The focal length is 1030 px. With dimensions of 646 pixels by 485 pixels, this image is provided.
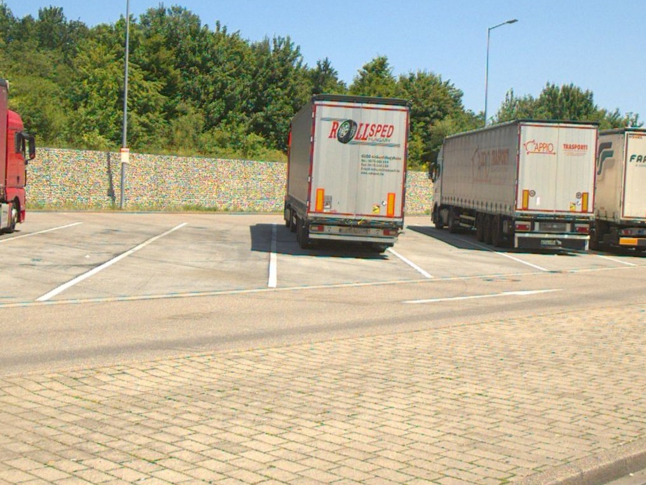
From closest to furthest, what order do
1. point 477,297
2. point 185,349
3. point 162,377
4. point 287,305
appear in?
point 162,377
point 185,349
point 287,305
point 477,297

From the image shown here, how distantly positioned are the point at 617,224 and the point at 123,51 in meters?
29.4

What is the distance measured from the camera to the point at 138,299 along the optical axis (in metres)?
16.1

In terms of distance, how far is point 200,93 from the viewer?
55.8 m

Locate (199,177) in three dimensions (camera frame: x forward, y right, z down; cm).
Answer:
(5202, -627, -312)

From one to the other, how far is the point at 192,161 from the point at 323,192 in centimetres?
2618

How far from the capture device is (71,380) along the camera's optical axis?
301 inches

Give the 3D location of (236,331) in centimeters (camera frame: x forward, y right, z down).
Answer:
(1194, -101, 99)

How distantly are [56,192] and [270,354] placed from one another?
1508 inches

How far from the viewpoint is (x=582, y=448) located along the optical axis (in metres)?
6.35

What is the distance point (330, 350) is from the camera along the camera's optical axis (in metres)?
9.65

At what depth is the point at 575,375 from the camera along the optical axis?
8929mm

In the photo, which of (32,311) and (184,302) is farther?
(184,302)

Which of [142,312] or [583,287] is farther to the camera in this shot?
[583,287]

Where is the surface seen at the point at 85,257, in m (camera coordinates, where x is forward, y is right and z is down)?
(22.79, -5.29, 0.31)

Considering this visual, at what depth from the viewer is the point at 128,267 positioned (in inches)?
834

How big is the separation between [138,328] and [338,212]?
49.3 ft

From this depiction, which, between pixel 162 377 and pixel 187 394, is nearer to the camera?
pixel 187 394

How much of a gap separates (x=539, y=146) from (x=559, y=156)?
0.70 m

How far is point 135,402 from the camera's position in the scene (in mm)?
7023

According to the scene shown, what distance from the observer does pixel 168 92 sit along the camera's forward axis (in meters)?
55.2

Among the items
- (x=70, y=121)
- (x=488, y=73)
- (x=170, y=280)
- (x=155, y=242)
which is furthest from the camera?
(x=488, y=73)

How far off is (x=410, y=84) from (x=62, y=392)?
6682 cm
